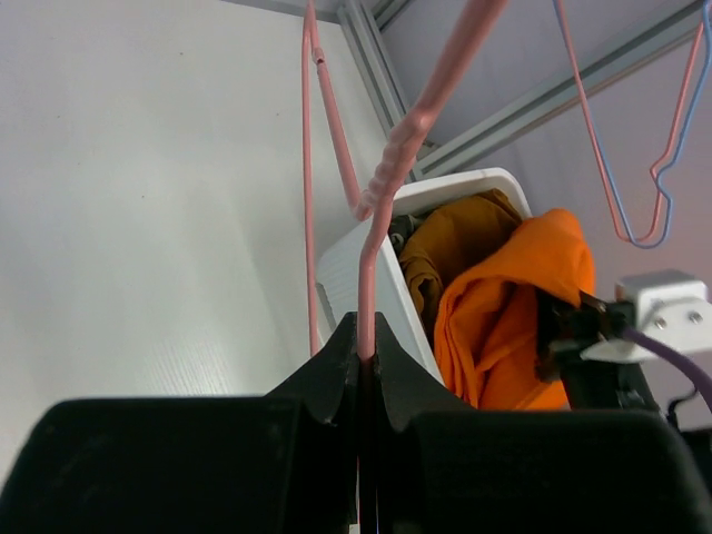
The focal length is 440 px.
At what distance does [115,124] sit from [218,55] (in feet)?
0.568

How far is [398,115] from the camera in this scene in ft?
2.222

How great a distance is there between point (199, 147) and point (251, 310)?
0.650 ft

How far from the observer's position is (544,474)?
1.19 inches

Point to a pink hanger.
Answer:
(403, 139)

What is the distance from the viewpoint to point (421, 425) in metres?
0.033

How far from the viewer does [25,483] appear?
3.1 cm

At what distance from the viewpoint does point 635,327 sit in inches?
9.97

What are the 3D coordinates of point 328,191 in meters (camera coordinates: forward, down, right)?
(0.596, -0.104, -0.045)

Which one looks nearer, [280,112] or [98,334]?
[98,334]

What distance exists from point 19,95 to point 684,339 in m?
0.568

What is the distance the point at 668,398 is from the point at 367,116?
0.577m

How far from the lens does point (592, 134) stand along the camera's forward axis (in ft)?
1.499

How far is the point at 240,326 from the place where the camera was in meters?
0.472

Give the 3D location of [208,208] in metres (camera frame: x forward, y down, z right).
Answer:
(0.486, -0.066, -0.171)

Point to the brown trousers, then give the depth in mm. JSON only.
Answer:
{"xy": [451, 245], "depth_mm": 485}

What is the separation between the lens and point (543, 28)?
579mm

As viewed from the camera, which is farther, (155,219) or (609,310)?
(155,219)

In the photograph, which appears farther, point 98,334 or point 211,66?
point 211,66
